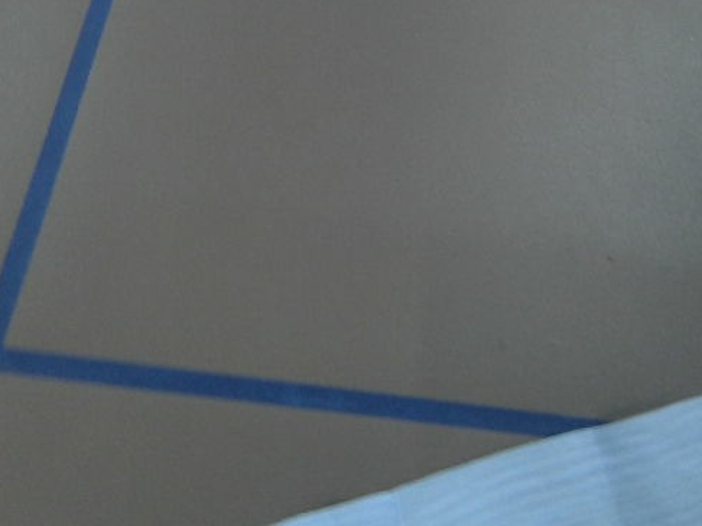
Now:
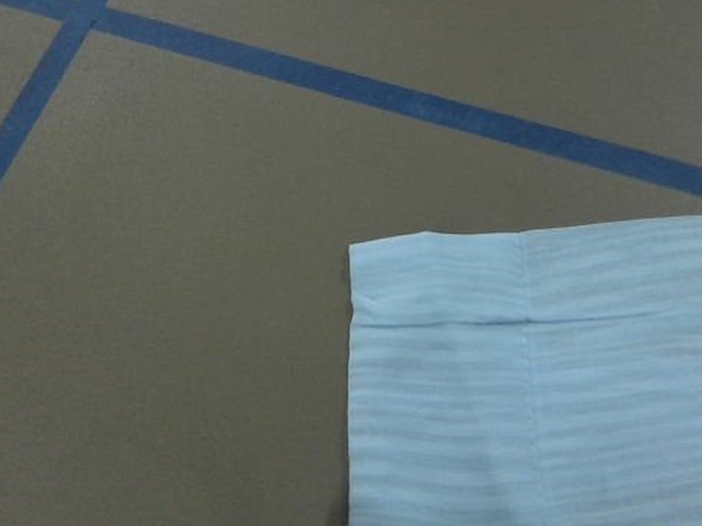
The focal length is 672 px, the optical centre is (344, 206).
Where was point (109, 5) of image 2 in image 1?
[5, 345]
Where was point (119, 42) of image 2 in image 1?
[23, 383]
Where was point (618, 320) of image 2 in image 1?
out of view
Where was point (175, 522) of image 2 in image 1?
out of view
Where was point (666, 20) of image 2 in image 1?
[464, 281]
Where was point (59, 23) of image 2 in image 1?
out of view
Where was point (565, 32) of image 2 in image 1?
[393, 305]
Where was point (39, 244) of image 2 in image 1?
out of view
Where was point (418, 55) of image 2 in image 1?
[284, 348]
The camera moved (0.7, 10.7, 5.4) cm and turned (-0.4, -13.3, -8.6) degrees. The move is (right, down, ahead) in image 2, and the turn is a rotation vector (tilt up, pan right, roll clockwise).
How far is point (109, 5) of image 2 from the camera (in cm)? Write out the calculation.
In image 1: (5, 345)
Lens distortion: small
Corrected for the turn = (5, 345) rotated by (0.4, 13.3, 8.6) degrees = (168, 292)
Disparity in y = 292 − 5 = 287 px
Pixels from centre = 292 − 206 = 86 px
Depth = (focal length × move down − pixels from centre × move ahead) / disparity = (672 × 10.7 − 86 × 5.4) / 287 = (7190.4 − 464.4) / 287 = 6726 / 287 = 23.4 cm
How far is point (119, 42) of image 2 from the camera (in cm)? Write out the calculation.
In image 1: (23, 383)
Lens distortion: small
Corrected for the turn = (23, 383) rotated by (0.4, 13.3, 8.6) degrees = (178, 329)
Disparity in y = 329 − 42 = 287 px
Pixels from centre = 329 − 206 = 123 px
Depth = (focal length × move down − pixels from centre × move ahead) / disparity = (672 × 10.7 − 123 × 5.4) / 287 = (7190.4 − 664.2) / 287 = 6526.2 / 287 = 22.7 cm
